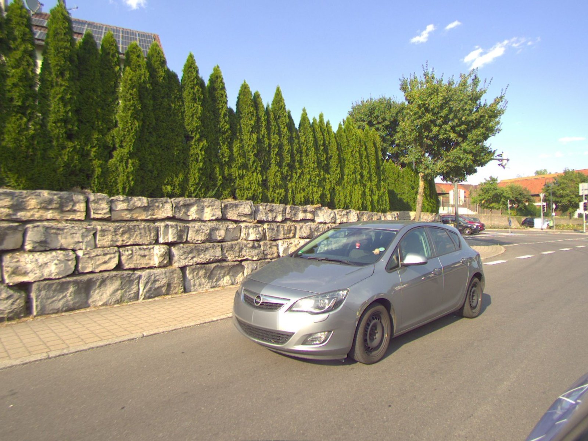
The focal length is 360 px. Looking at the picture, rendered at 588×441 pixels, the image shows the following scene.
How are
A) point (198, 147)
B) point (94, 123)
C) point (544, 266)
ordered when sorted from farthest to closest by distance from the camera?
1. point (544, 266)
2. point (198, 147)
3. point (94, 123)

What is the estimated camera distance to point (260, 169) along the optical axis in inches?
385

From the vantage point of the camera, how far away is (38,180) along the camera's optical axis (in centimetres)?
584

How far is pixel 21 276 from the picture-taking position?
16.9 feet

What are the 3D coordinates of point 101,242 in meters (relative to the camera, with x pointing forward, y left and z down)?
(6.17, 3.32, 0.36)

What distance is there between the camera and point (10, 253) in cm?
520

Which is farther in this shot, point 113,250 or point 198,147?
point 198,147

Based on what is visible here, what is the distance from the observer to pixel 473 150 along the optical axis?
15.5m

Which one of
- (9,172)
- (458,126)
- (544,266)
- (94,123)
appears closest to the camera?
(9,172)

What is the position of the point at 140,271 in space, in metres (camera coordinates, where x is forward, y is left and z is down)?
(6.46, 2.76, 0.89)

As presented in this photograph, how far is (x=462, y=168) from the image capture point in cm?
1546

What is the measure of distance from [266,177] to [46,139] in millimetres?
5147

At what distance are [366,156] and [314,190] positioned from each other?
3745mm

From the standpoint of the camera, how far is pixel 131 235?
6.57 m

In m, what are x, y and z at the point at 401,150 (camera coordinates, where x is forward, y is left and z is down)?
(26.96, -7.81, -4.90)

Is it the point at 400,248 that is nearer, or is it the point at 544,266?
the point at 400,248

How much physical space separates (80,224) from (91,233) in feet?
0.75

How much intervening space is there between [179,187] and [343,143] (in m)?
6.89

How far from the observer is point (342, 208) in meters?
11.9

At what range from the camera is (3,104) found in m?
5.64

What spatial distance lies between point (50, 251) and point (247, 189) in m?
4.69

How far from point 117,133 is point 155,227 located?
1859mm

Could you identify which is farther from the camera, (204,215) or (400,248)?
(204,215)
